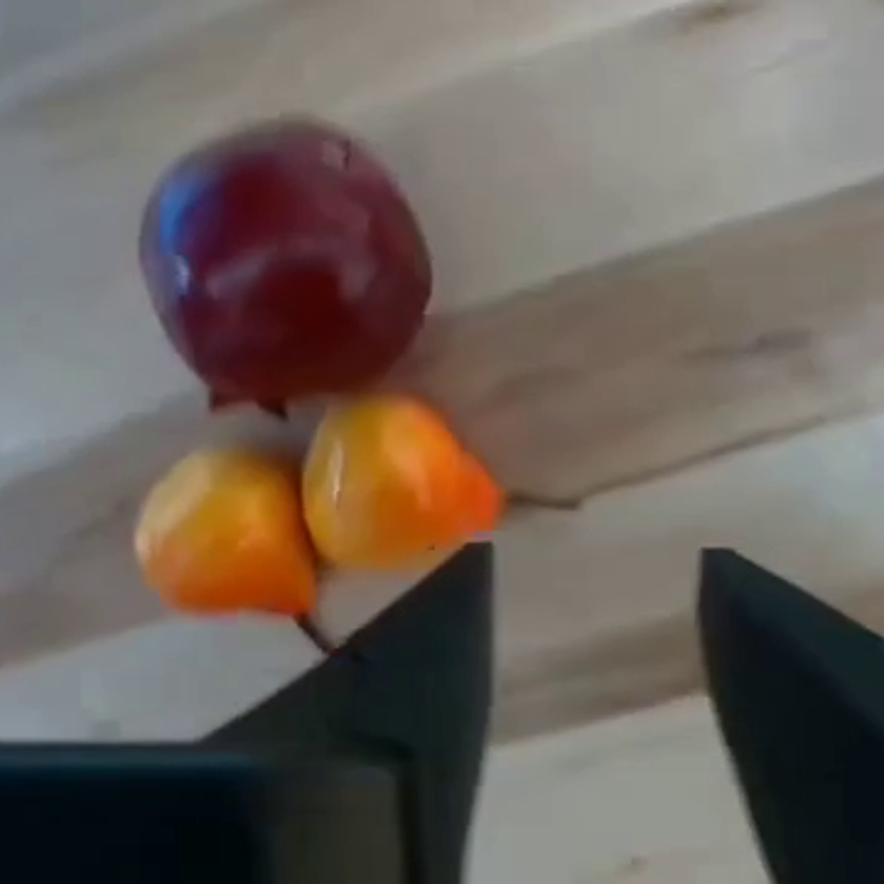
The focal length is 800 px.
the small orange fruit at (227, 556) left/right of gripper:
left
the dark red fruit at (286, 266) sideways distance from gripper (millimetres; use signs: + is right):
-47
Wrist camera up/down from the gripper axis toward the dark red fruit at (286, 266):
up
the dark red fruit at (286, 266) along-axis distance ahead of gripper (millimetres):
30
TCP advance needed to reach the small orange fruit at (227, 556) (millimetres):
31
